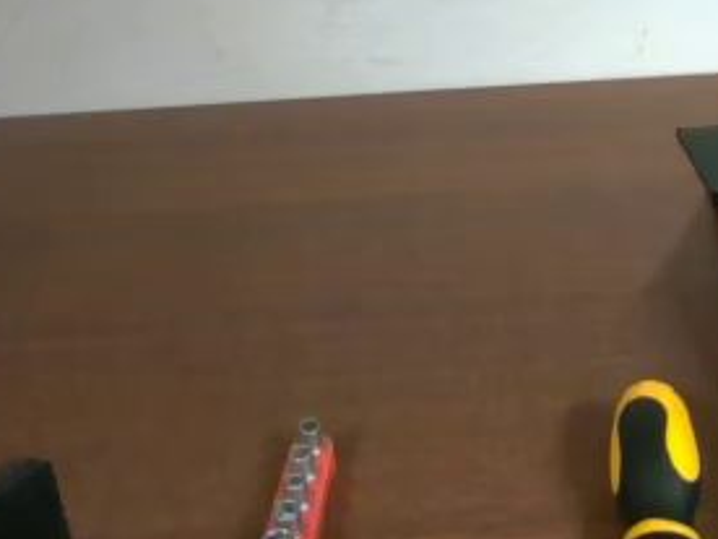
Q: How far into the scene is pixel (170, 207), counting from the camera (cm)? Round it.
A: Around 51 cm
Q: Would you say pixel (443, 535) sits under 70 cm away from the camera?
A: Yes
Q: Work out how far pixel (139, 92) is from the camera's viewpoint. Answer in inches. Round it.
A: Around 25 in
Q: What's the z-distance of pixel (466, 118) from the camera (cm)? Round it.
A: Around 57 cm
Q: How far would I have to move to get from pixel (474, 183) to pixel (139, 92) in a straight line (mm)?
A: Around 272 mm
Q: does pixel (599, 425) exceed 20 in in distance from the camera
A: No
